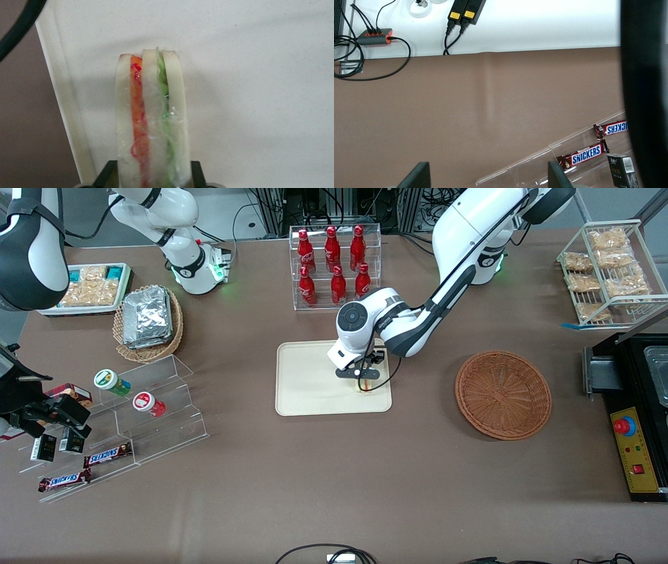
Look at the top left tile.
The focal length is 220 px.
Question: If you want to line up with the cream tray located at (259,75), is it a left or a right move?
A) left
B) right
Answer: B

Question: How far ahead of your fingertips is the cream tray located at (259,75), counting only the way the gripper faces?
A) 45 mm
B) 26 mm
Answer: B

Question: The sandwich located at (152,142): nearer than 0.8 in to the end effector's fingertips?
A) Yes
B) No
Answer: B

